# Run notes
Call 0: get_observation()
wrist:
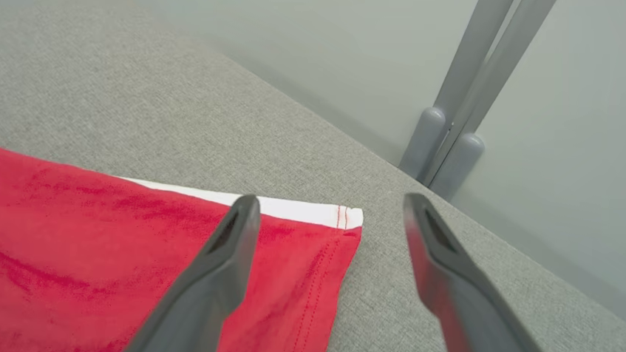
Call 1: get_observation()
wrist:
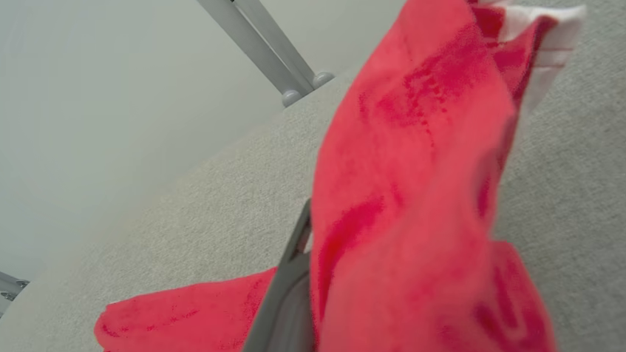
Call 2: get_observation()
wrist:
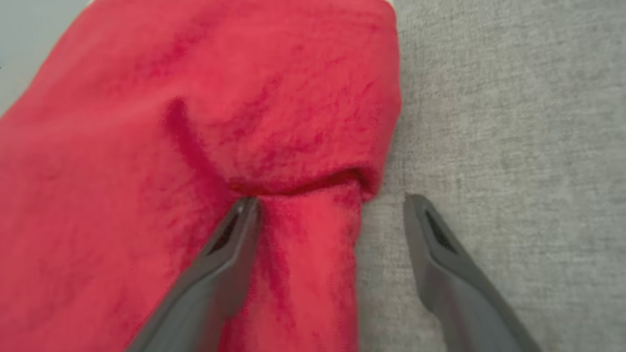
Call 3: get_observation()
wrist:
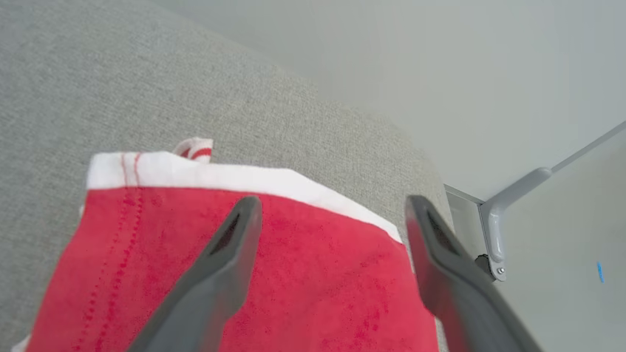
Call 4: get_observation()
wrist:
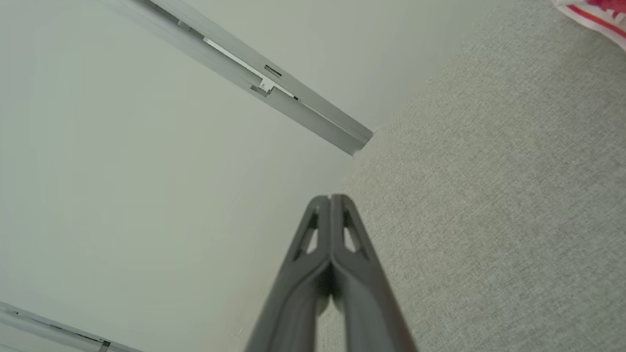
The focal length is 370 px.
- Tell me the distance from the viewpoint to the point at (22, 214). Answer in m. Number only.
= 0.917
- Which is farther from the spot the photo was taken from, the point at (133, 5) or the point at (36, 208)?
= point at (36, 208)
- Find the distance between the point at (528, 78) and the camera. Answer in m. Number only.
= 0.253
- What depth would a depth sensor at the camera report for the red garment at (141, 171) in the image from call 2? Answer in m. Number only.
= 0.093
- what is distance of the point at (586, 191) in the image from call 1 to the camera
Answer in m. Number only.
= 0.142
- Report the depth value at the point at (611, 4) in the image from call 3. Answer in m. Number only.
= 0.521
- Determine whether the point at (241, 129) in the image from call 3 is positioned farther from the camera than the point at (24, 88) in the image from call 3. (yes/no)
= yes
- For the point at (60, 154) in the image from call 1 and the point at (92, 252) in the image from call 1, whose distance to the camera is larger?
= point at (60, 154) in the image from call 1
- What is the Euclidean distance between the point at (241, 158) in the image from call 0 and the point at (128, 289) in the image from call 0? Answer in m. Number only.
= 0.134
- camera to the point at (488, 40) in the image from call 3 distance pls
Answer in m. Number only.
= 0.586
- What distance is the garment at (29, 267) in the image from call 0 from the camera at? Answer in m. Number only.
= 0.214
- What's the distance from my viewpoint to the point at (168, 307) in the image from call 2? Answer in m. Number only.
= 0.072
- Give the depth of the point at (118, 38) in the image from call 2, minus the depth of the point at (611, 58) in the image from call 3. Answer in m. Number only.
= -0.479
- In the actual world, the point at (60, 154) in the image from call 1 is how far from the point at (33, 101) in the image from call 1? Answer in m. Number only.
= 0.126
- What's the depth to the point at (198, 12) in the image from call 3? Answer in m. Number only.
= 0.591
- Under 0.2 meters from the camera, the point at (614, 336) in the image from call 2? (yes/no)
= yes
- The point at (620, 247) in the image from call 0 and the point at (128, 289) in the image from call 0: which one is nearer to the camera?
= point at (128, 289) in the image from call 0
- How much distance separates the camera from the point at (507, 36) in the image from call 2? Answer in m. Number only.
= 0.116
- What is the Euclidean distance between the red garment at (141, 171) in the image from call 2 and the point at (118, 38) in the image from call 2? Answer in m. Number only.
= 0.044
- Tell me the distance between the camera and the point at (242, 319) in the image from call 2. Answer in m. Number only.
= 0.090
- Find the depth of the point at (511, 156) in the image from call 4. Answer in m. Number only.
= 0.230
